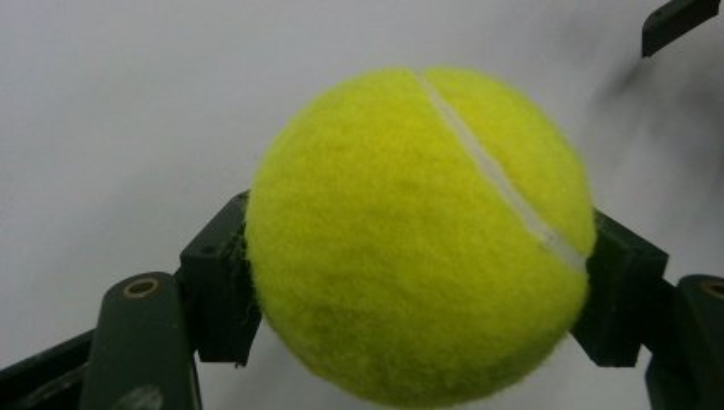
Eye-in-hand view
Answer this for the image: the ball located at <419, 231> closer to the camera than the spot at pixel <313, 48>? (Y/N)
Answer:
Y.
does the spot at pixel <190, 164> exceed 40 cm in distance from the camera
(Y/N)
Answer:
N.
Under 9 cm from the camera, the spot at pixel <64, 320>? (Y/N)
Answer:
N.
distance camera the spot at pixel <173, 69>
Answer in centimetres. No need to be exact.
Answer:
Close to 18 cm.
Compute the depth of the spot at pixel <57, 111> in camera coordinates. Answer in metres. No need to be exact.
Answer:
Depth: 0.16 m.
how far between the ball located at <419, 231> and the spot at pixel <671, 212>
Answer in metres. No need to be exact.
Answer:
Roughly 0.24 m.
